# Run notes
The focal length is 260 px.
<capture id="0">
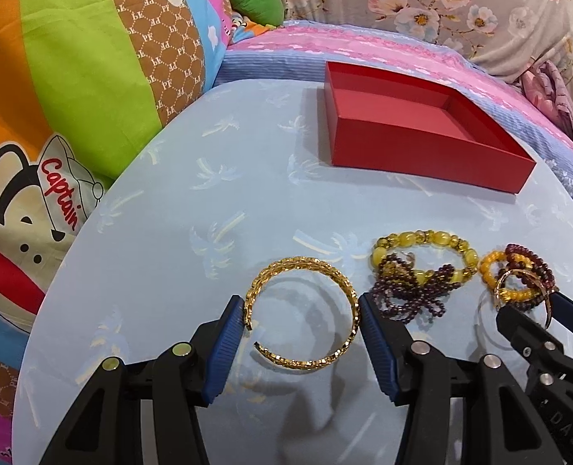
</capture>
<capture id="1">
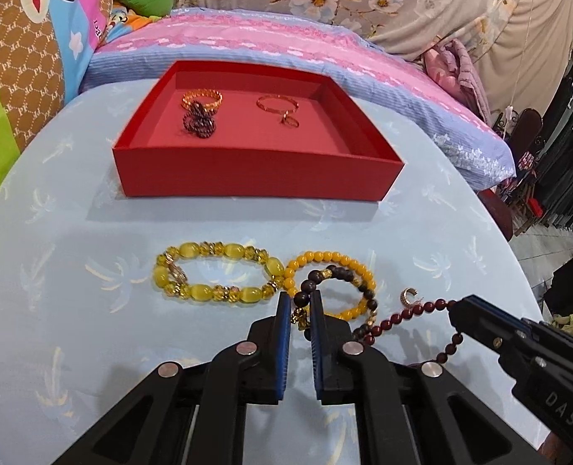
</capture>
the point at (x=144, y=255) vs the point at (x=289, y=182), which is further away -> the point at (x=289, y=182)
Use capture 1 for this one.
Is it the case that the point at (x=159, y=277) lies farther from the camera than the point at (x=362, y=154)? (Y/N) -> N
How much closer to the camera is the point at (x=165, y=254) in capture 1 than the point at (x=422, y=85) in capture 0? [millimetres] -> 160 millimeters
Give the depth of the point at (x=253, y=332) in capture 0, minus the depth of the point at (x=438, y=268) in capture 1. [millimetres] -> -80 millimeters
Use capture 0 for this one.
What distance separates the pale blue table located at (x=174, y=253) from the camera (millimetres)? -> roughly 160 millimeters
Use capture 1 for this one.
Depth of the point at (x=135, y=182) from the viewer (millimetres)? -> roughly 172 millimeters
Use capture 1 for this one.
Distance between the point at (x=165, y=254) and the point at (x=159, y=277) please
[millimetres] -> roughly 17 millimeters
